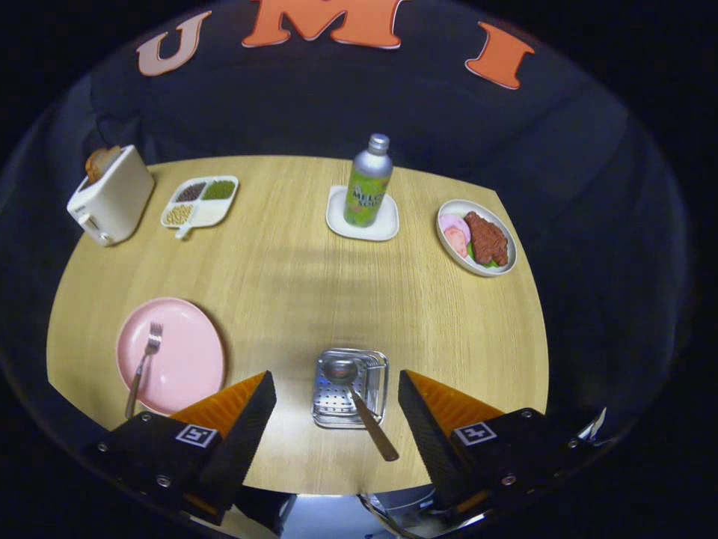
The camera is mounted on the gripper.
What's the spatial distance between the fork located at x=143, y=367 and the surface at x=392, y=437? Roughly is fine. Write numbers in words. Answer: Thirty-eight centimetres
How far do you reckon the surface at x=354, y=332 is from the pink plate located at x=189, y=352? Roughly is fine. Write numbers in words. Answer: Twenty-four centimetres
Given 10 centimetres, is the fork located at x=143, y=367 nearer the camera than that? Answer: No
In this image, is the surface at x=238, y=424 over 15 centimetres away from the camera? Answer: No
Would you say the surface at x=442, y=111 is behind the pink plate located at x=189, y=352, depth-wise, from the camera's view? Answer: Yes
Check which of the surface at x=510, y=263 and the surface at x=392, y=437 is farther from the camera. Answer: The surface at x=510, y=263
